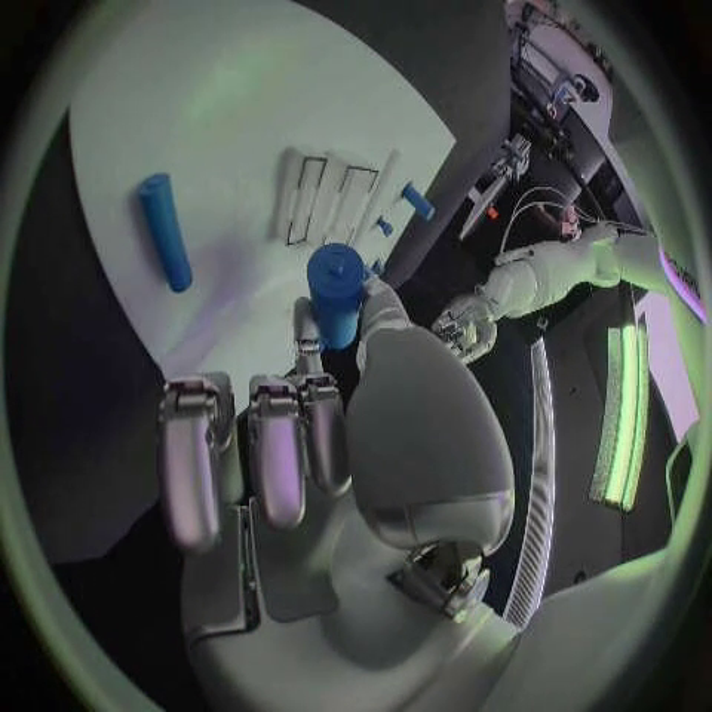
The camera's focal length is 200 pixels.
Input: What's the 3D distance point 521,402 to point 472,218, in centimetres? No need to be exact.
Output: 146
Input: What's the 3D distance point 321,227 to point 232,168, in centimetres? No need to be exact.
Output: 8
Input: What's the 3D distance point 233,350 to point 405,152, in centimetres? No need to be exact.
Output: 25
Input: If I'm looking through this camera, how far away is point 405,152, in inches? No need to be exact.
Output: 7
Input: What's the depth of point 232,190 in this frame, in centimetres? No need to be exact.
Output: 9
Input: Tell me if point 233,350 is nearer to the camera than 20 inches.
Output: Yep.
